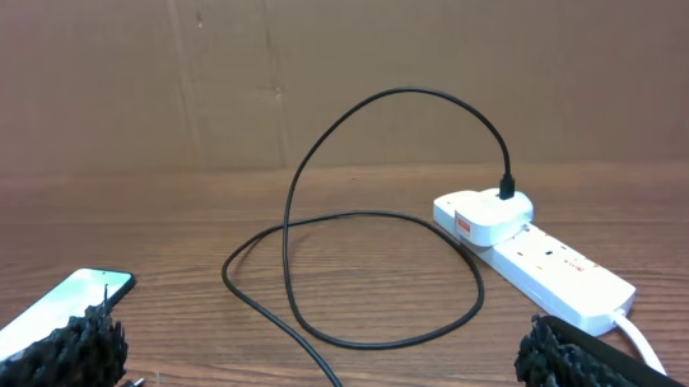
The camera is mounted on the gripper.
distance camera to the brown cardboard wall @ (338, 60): 0.579 metres
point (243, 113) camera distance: 0.627 metres
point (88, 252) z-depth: 0.475 metres
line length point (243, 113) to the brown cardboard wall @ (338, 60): 0.167 metres
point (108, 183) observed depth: 0.653 metres
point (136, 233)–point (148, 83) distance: 0.252 metres
